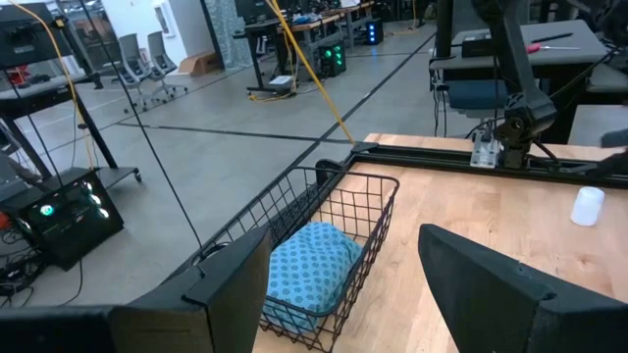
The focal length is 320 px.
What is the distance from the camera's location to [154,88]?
543.1cm

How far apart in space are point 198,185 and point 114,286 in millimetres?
1065

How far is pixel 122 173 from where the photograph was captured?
110.68 inches

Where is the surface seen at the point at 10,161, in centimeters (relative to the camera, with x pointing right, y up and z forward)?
(-195.4, 11.8, 200.8)

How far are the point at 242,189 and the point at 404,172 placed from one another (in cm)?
194.4

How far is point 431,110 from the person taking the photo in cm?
331.4

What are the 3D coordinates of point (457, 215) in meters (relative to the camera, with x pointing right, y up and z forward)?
(0.274, -0.069, 0.614)

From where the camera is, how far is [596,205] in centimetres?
51.7

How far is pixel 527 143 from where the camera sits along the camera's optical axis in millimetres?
660

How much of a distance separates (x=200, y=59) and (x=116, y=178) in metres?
3.829

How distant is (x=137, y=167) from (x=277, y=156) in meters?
1.494

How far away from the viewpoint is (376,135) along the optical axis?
0.965 m

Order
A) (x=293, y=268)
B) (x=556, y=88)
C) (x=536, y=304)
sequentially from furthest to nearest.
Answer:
(x=556, y=88)
(x=293, y=268)
(x=536, y=304)

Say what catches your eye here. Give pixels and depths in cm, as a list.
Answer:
- basket [324,244]: 51.7 cm

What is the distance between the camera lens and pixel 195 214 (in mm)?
2338

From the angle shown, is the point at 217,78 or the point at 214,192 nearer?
the point at 214,192

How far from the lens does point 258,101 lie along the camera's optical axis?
4514 mm

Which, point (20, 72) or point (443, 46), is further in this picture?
point (20, 72)
